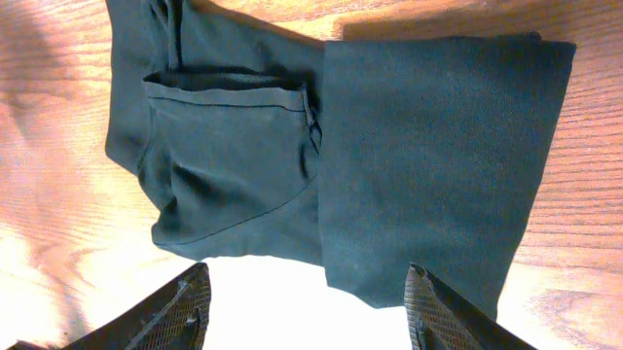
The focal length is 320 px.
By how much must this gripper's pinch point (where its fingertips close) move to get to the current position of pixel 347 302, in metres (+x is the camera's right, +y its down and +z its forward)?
(0.033, 0.077, 0.177)

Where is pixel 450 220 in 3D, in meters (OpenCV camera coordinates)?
(0.080, 0.026, 0.178)

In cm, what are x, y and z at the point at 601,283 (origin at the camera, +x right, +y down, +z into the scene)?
(18.3, 6.9, 19.6)

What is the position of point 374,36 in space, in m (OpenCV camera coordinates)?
(0.044, -0.093, 0.213)

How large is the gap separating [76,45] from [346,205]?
0.331 metres

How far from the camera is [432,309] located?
2.96 inches

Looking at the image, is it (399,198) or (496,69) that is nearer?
(496,69)

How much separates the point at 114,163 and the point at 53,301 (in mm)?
300

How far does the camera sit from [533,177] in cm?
16.8

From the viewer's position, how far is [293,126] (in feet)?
0.713

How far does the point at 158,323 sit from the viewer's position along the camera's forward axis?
63mm

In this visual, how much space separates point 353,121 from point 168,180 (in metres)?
0.195

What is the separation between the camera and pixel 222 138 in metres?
0.252

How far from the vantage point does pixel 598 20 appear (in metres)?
0.168

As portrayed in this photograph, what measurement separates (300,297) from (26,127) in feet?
1.322

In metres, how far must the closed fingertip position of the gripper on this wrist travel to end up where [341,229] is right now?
0.116

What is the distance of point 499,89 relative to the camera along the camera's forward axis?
0.528 ft

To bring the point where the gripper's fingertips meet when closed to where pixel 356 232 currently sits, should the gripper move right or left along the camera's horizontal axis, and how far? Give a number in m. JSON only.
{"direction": "right", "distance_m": 0.031}

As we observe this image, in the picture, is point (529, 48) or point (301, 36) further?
point (301, 36)

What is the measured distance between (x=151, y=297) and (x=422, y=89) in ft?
0.535

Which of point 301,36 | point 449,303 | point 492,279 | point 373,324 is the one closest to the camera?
point 449,303

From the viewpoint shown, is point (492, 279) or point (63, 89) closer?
point (492, 279)

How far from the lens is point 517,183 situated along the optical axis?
0.168 m

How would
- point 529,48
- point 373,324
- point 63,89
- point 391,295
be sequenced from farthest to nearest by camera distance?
point 63,89 → point 373,324 → point 391,295 → point 529,48

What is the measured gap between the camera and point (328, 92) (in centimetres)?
20.1

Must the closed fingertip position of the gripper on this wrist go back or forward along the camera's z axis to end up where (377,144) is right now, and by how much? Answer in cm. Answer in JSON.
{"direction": "forward", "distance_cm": 9.5}

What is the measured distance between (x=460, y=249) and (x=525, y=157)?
61 millimetres
